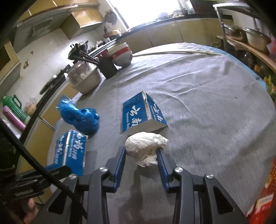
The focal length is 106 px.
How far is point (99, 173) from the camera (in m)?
0.067
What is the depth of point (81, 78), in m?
0.417
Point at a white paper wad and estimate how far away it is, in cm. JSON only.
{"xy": [146, 146], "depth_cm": 11.3}
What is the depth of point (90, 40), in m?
1.369
